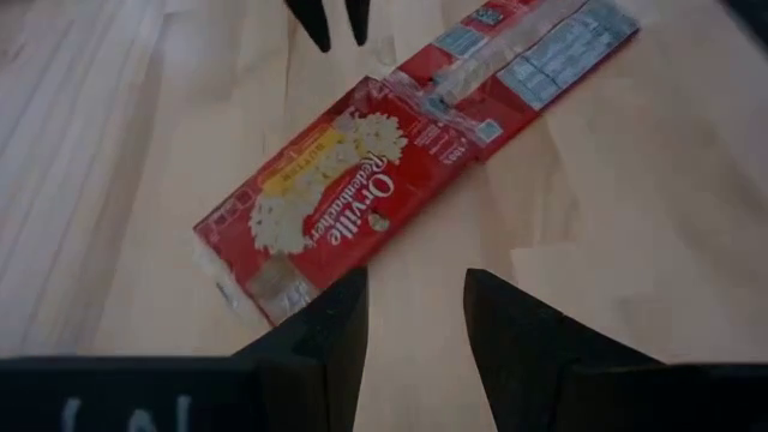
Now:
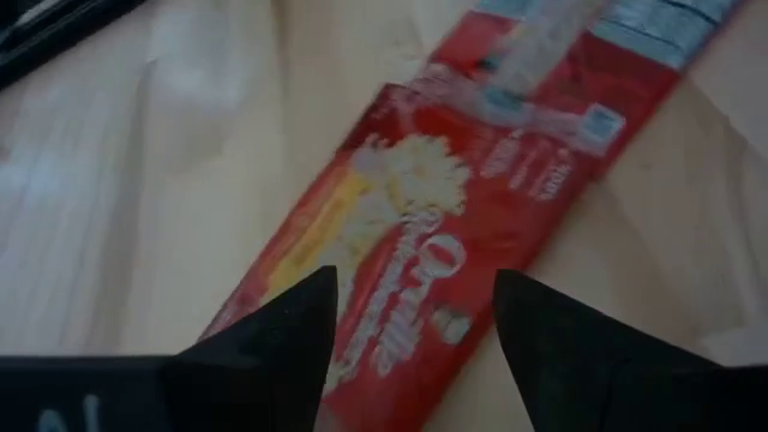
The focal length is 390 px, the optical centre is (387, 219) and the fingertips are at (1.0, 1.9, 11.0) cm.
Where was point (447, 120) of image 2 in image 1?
[400, 108]
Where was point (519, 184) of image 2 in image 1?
[435, 152]
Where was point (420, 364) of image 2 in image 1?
[358, 240]
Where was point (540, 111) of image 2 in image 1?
[457, 115]
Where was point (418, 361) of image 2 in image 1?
[357, 238]
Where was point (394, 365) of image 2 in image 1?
[342, 239]
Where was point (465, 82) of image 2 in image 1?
[417, 88]
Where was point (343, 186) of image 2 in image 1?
[325, 137]
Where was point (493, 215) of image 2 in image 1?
[417, 166]
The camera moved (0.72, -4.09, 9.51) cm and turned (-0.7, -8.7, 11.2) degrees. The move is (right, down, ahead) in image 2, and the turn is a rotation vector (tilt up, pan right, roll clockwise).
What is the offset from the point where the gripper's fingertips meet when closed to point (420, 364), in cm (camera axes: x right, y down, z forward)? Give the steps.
Match in image 1: (358, 240)
Lens distortion: small
Corrected for the turn = (358, 240) rotated by (0.7, 8.7, -11.2) degrees = (421, 235)
Parallax in y = 235 - 364 = -129 px
Pixels from centre = 235 - 219 = 16 px
Depth = (focal length × move down - pixels from centre × move ahead) / parallax = (390 × (-4.09) - 16 × 9.51) / (-129) = (-1595.1 - 152.16) / (-129) = -1747.26 / (-129) = 13.5 cm
Right of the camera = (x - centre x) × depth / focal length = (420 - 387) × 13.5 / 390 = 1.1 cm
Down from the camera = (y - centre y) × depth / focal length = (364 - 219) × 13.5 / 390 = 5.0 cm
Offset = (right, down, depth) - fingertips = (1.1, 5.0, 13.5) - (1.0, 1.9, 11.0) = (0.1, 3.1, 2.5) cm
Is that point where the fingertips would close? no
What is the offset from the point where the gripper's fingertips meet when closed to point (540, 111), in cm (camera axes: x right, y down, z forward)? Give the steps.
Match in image 1: (457, 115)
Lens distortion: small
Corrected for the turn = (457, 115) rotated by (0.7, 8.7, -11.2) degrees = (497, 88)
Parallax in x = 497 - 540 = -43 px
Pixels from centre = 497 - 387 = 110 px
Depth = (focal length × move right - pixels from centre × move ahead) / parallax = (390 × 0.72 - 110 × 9.51) / (-43) = (280.8 - 1046.1) / (-43) = -765.3 / (-43) = 17.8 cm
Right of the camera = (x - centre x) × depth / focal length = (540 - 387) × 17.8 / 390 = 7.0 cm
Down from the camera = (y - centre y) × depth / focal length = (111 - 219) × 17.8 / 390 = -4.9 cm
Offset = (right, down, depth) - fingertips = (7.0, -4.9, 17.8) - (1.0, 1.9, 11.0) = (6.0, -6.8, 6.8) cm
Is that point where the fingertips would close? no
